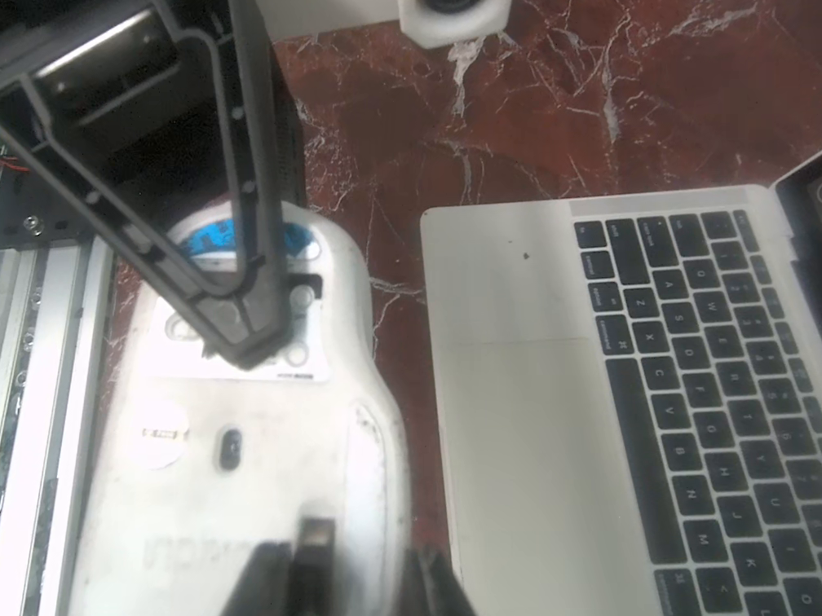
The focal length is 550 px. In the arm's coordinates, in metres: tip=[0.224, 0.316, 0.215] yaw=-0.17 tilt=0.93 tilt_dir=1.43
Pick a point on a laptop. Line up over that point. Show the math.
Laptop: pixel (788, 404)
Going straight down, the gripper lands at: (346, 569)
Offset right in the picture ≈ 0.221 m
Offset up in the picture ≈ 0.070 m
Picture right, in the arm's axes = (cos(yaw), sin(yaw)) = (cos(-0.17), sin(-0.17)) = (0.986, -0.169)
Picture up, in the arm's axes = (-sin(yaw), cos(yaw)) = (0.169, 0.986)
Move = offset right · picture right + offset up · picture up = 0.221 · (0.986, -0.169) + 0.070 · (0.169, 0.986) = (0.230, 0.032) m
Goal = tip + move = (0.224, 0.316) + (0.230, 0.032) = (0.454, 0.348) m
Distance to move = √(0.230² + 0.032²) = 0.232 m
Lined up before the move (within 0.02 m)? 0.232 ≥ 0.02, so no
